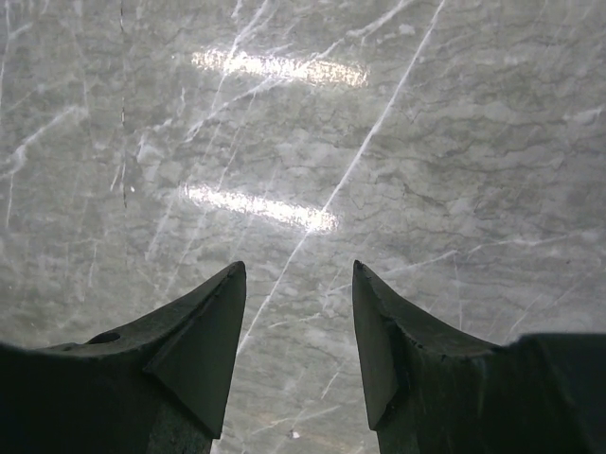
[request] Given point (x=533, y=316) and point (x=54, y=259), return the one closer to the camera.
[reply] Point (x=533, y=316).
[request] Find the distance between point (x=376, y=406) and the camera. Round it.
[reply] Roughly 9 cm.
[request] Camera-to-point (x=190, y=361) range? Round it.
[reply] Roughly 8 cm.
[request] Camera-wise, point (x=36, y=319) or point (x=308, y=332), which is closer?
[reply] Point (x=308, y=332).
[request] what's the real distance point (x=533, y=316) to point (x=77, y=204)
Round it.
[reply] Roughly 36 cm.
